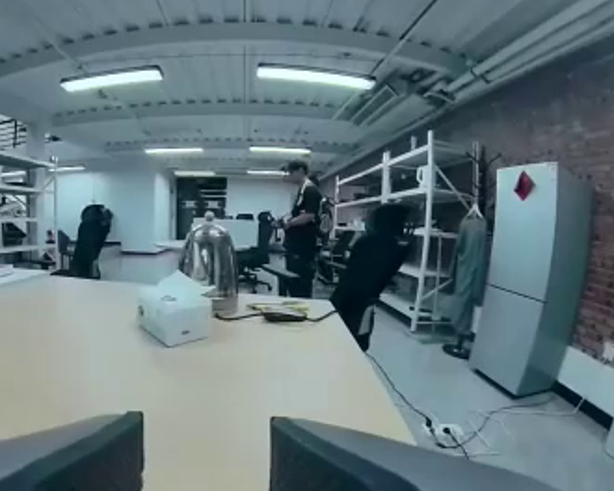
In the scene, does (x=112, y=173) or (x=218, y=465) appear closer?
(x=218, y=465)

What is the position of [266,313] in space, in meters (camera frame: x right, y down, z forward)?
(-0.086, 0.153, 0.626)

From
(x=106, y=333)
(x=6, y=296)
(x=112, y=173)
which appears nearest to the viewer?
(x=106, y=333)

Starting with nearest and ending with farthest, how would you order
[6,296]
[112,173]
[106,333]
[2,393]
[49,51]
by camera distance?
[2,393], [106,333], [6,296], [49,51], [112,173]

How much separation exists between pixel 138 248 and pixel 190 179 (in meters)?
1.623

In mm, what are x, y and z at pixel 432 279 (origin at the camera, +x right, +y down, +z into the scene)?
(1412, 356, 3235)

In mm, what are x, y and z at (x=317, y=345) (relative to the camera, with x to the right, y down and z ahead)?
(25, 184, 521)

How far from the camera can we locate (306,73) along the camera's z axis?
271.1cm

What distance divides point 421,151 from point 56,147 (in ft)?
19.545

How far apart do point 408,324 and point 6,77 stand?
5.240 metres

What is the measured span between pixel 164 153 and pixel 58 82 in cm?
220.8

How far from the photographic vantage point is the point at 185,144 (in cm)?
463.2

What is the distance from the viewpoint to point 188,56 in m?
2.720

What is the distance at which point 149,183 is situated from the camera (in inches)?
177.62

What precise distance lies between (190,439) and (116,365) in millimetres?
190

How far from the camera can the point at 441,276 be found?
295.2 cm

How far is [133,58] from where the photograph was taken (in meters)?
2.453

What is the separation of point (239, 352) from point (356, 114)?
4.402 metres

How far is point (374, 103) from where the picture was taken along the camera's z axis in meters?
3.708

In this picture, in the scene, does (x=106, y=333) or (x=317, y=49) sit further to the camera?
(x=317, y=49)

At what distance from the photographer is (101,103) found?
3372 millimetres

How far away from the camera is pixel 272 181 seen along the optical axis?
5.308 m

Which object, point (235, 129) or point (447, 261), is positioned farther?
point (235, 129)
